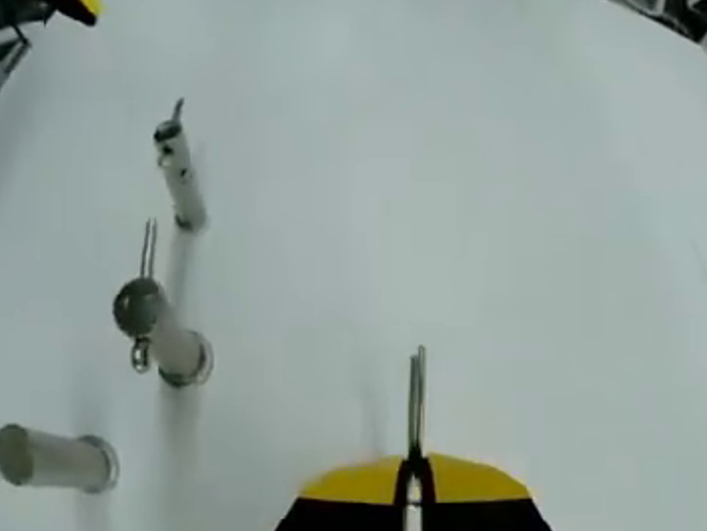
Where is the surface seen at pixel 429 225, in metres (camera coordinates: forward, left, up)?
(0.228, -0.041, 0.022)

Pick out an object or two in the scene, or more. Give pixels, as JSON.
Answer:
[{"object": "cotter pin", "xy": [417, 393]}]

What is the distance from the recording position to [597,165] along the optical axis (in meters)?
0.28

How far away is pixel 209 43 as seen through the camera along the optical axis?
0.28m

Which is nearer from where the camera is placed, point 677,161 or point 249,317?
point 249,317

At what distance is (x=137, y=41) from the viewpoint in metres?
0.27

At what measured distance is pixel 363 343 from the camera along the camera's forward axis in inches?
7.57

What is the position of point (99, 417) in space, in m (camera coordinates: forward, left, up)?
(0.157, 0.116, -0.066)

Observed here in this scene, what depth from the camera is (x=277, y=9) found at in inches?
12.11

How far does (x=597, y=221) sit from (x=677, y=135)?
0.22 m

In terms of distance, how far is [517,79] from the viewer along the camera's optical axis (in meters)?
0.31

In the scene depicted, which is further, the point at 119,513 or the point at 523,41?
the point at 523,41

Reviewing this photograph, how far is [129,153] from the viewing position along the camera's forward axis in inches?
8.71

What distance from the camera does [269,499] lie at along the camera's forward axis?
15.5 centimetres

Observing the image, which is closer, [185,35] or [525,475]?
[525,475]

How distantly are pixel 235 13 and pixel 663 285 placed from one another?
391 millimetres

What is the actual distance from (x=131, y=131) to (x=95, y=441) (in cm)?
17.8

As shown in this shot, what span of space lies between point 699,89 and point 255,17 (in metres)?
0.59
